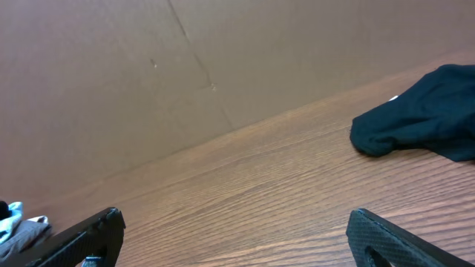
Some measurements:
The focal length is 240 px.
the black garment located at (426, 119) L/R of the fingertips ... Right
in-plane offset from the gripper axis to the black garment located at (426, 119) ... 27.3 cm right, then 5.4 cm down
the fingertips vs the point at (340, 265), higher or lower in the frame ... Higher
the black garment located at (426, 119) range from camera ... 34.2 cm
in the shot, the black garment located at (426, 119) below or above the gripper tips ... Above
